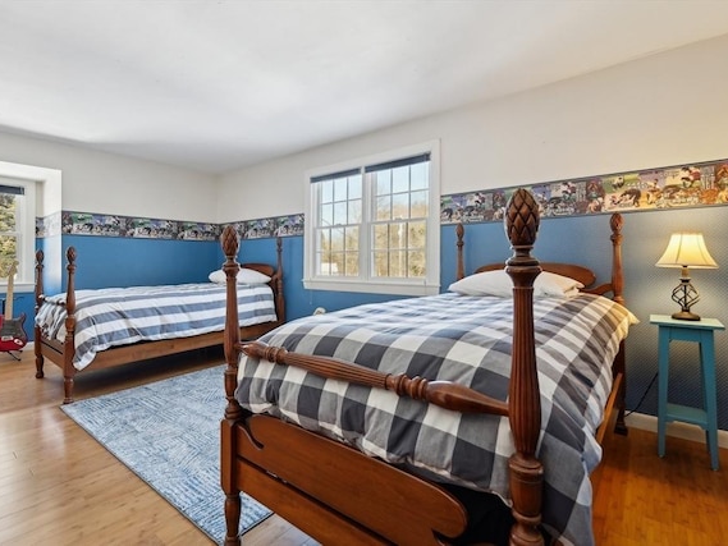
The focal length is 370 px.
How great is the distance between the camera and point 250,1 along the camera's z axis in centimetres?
188

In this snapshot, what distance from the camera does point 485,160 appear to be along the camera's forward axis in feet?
9.98

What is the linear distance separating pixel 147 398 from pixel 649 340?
3.54 m

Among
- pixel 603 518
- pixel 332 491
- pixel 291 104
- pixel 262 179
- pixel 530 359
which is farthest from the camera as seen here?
pixel 262 179

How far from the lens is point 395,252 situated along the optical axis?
142 inches

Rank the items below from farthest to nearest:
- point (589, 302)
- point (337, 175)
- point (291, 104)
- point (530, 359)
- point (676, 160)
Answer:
1. point (337, 175)
2. point (291, 104)
3. point (676, 160)
4. point (589, 302)
5. point (530, 359)

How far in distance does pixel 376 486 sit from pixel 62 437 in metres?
2.22

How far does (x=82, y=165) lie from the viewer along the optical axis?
4.08 meters

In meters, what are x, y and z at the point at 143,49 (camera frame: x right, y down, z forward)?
(-1.38, -1.40, 2.26)

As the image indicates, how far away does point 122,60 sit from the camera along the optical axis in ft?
7.81

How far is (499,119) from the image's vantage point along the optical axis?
298 centimetres

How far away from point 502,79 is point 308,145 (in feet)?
7.00

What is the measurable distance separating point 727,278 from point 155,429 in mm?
3549

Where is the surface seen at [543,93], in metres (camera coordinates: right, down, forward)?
(1.33, -1.33, 2.80)

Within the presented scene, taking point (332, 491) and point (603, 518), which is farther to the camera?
point (603, 518)

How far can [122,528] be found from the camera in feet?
4.64

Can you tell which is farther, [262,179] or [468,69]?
[262,179]

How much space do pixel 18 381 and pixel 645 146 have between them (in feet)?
16.8

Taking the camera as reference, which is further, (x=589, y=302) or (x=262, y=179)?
(x=262, y=179)

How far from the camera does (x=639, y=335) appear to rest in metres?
2.49

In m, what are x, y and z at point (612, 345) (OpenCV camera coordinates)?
(1.09, 0.32, 1.67)

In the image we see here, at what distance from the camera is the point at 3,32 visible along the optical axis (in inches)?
81.7

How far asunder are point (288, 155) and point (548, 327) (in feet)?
12.9
